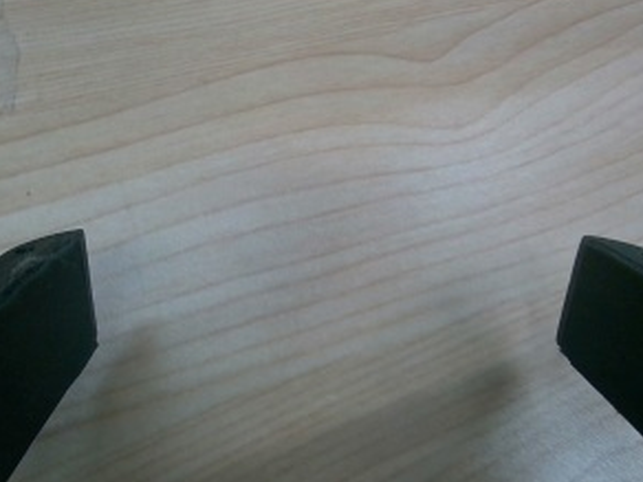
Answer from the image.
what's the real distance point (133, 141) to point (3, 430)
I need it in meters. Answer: roughly 0.082 m
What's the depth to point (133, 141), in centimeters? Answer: roughly 12.4 cm
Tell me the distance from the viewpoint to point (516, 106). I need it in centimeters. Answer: roughly 14.0 cm
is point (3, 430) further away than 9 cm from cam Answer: nope
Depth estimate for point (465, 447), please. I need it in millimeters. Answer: roughly 102 mm
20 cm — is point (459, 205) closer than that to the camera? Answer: yep
